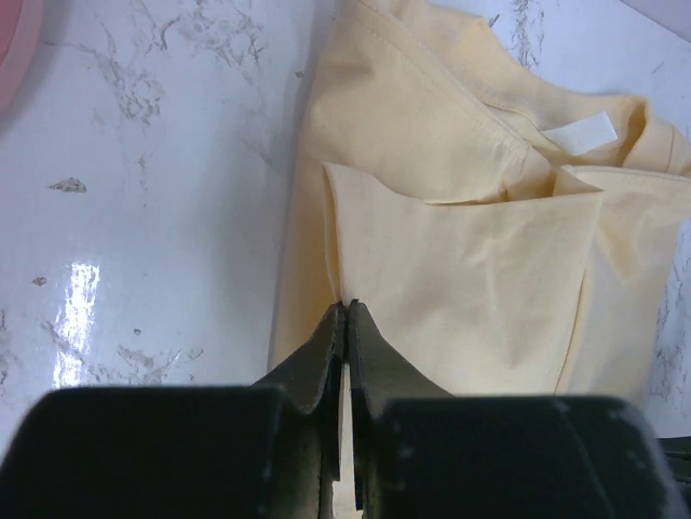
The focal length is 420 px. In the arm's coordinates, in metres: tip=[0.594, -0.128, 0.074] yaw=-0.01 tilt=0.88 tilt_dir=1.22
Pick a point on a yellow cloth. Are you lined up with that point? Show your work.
Yellow cloth: at (504, 258)
Where the gripper would land, going straight down: (309, 296)
Error right in the picture ≈ 0.102 m
Error up in the picture ≈ 0.015 m
Picture right, in the arm's axes = (cos(yaw), sin(yaw)) = (cos(-0.01), sin(-0.01)) = (1.000, -0.010)
Picture up, in the arm's axes = (-sin(yaw), cos(yaw)) = (0.010, 1.000)
Move = error right · picture right + error up · picture up = 0.102 · (1.000, -0.010) + 0.015 · (0.010, 1.000) = (0.102, 0.014) m
New position = tip + move = (0.594, -0.128) + (0.102, 0.014) = (0.696, -0.114) m
Distance to move = √(0.102² + 0.014²) = 0.103 m
Lined up (within 0.02 m)? 0.103 ≥ 0.02, so no
